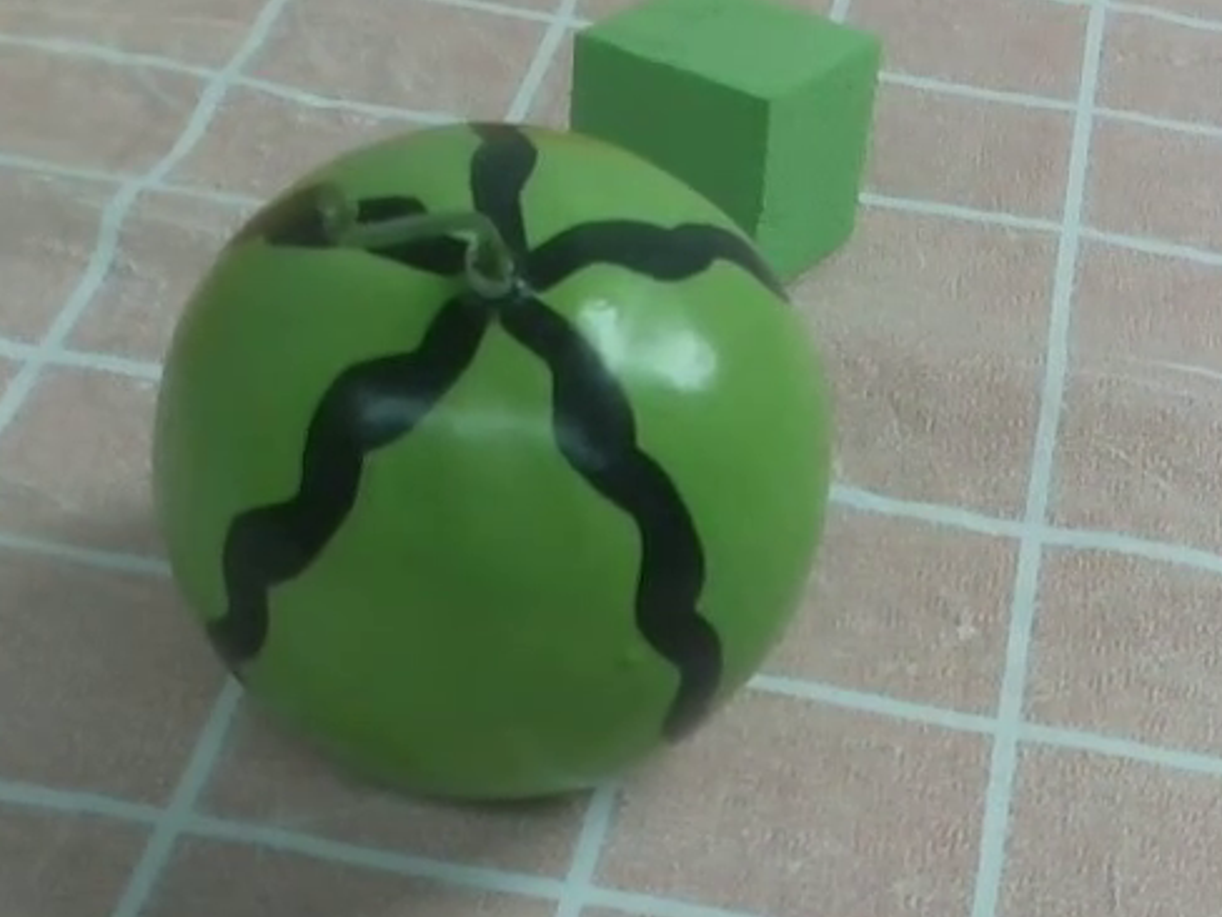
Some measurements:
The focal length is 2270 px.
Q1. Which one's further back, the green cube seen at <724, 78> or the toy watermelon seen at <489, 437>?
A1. the green cube

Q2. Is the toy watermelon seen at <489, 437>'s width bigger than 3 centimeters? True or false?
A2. true

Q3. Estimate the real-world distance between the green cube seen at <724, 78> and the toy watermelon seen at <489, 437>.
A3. 0.123 meters

